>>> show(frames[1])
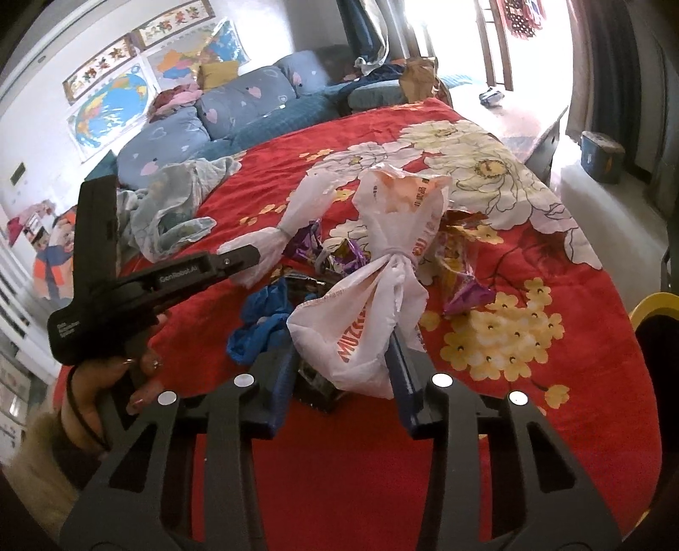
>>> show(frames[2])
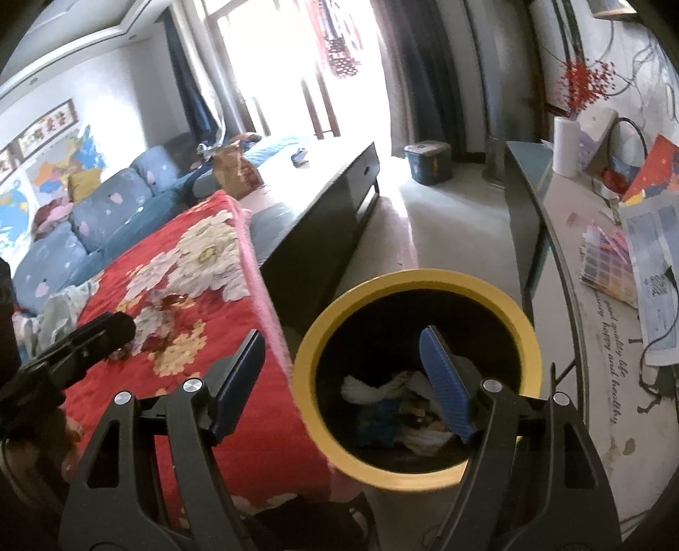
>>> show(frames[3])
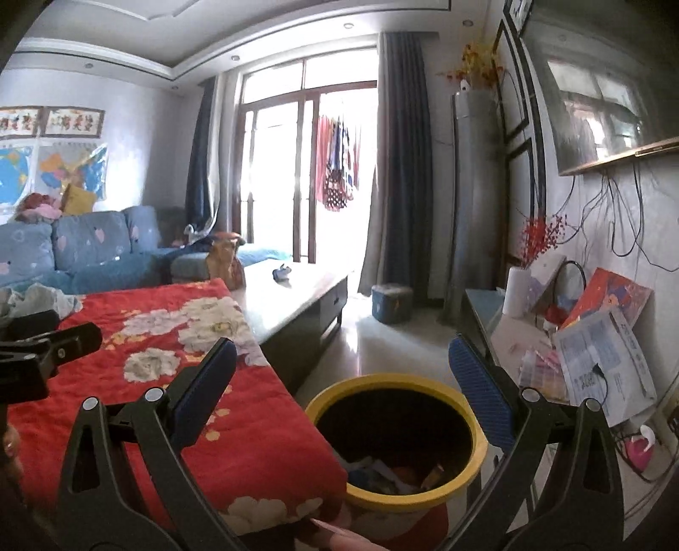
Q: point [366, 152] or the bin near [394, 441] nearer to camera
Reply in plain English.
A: Comparing point [366, 152] with the bin near [394, 441], the nearer to the camera is the bin near [394, 441].
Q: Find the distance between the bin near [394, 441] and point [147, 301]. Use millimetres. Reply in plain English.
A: Between the bin near [394, 441] and point [147, 301], the distance is 697mm.
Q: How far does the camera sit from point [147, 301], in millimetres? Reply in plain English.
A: The distance between the lens and point [147, 301] is 574mm.
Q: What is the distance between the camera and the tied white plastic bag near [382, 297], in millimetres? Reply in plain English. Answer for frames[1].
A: The camera is separated from the tied white plastic bag near [382, 297] by 115mm.
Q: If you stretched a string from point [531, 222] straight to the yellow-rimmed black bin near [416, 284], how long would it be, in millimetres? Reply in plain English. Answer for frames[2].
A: The segment joining point [531, 222] and the yellow-rimmed black bin near [416, 284] has a length of 552mm.
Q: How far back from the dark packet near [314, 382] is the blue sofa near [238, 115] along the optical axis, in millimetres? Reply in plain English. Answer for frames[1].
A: The blue sofa near [238, 115] is farther from the camera than the dark packet near [314, 382] by 1856mm.
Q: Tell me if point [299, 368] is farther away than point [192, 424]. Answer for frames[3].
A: Yep
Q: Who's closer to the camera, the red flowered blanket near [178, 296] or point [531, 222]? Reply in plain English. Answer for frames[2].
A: Looking at the red flowered blanket near [178, 296] and point [531, 222], what sits nearer the lens is the red flowered blanket near [178, 296].
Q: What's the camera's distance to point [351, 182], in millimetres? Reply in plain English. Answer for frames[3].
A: The depth of point [351, 182] is 2913mm.
